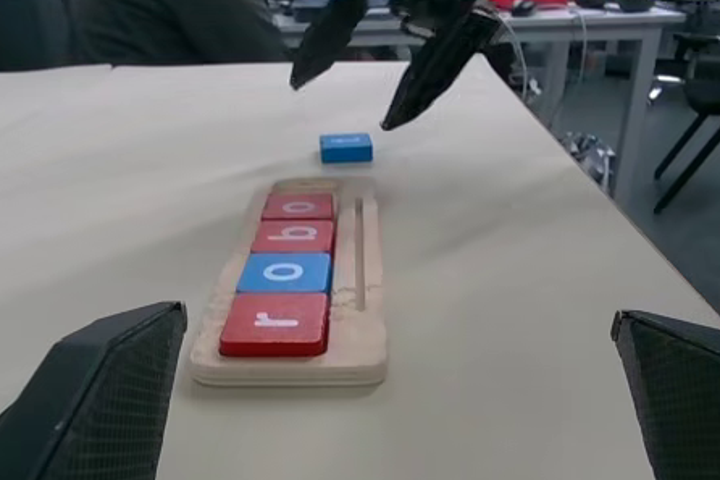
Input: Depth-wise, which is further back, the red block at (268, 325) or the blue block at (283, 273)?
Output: The blue block.
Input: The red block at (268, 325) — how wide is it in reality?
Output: Roughly 3.2 cm.
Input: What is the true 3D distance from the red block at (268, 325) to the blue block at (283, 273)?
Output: Roughly 3.5 cm.
